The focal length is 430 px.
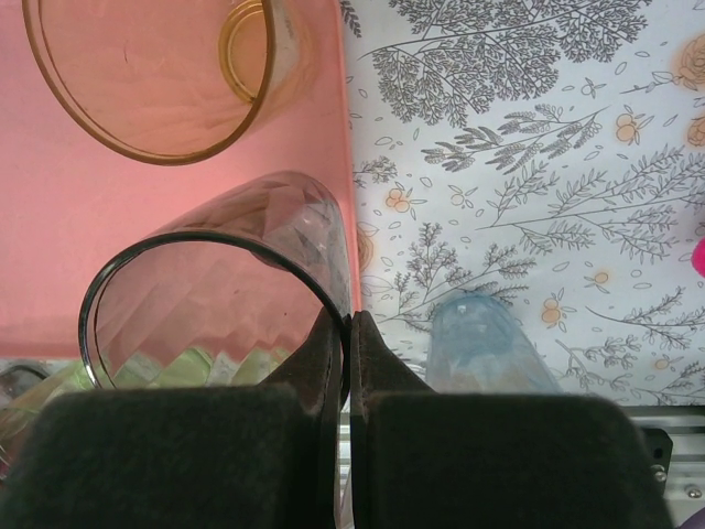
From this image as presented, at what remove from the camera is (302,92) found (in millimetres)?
270

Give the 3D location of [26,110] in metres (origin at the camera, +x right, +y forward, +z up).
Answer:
(-0.226, 0.296, 0.105)

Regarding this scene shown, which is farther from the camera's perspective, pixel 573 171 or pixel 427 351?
pixel 427 351

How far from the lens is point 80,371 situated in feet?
1.165

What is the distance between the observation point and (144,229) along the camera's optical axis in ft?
1.057

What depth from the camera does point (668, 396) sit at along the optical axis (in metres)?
0.331

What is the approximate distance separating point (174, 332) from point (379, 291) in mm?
183

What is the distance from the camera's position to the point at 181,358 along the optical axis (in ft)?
0.524

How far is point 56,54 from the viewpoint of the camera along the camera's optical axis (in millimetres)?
144

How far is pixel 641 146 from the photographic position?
26.4cm

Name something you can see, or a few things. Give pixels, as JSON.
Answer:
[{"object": "smoky grey glass", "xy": [220, 287]}]

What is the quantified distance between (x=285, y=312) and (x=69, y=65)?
0.393 feet

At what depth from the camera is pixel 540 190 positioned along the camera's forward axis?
11.07 inches

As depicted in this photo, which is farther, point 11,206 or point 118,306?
point 11,206

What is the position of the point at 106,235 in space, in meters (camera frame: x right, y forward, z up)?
(-0.189, 0.327, 0.021)

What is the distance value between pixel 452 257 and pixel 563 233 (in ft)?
0.247

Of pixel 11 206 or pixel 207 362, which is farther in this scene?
pixel 11 206

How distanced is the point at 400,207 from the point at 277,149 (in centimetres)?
9.1
